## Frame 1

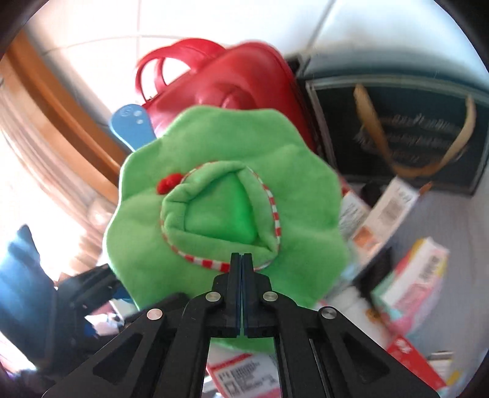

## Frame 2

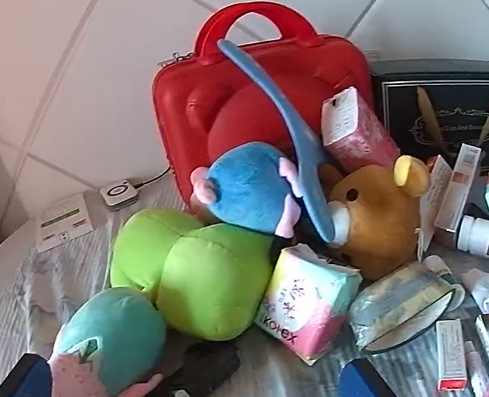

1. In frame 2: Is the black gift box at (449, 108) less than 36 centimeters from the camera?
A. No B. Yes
A
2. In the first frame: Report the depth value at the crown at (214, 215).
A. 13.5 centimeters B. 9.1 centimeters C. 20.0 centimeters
A
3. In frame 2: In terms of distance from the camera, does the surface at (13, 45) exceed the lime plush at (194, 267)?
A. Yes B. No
A
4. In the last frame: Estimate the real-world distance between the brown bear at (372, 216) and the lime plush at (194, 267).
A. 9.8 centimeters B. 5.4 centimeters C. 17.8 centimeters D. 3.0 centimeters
C
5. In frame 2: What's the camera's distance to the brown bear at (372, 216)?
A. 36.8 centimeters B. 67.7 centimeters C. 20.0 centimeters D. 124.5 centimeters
A
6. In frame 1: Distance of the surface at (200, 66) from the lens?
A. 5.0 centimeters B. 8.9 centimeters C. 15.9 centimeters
C
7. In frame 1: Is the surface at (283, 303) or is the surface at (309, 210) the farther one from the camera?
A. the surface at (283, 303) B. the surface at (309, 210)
B
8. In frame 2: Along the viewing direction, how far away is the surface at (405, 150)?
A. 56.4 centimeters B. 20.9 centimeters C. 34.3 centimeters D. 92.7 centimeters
A
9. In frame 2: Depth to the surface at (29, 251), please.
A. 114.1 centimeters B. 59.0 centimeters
B
